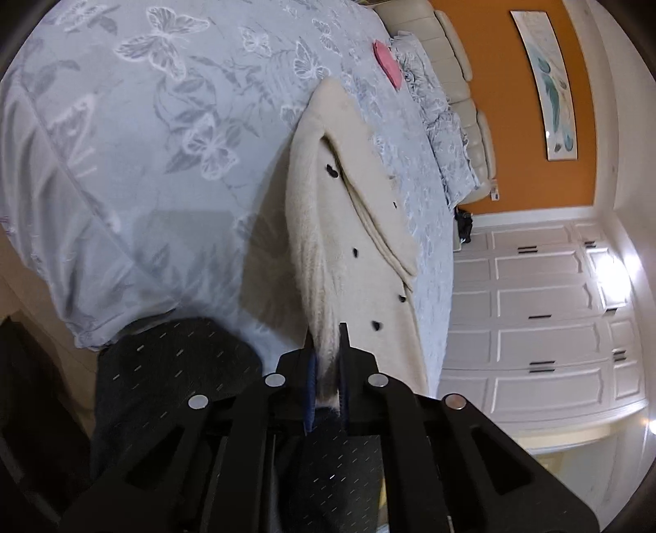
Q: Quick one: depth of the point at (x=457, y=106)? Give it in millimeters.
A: 1459 mm
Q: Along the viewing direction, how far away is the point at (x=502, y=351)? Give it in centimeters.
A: 155.7 cm
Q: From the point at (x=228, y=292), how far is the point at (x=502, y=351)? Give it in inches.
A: 82.1 in
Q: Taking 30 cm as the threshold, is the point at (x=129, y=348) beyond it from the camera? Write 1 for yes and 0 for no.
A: 0
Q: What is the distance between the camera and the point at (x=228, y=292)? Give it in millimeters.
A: 226 mm
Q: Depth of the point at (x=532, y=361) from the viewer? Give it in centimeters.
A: 134.2 cm
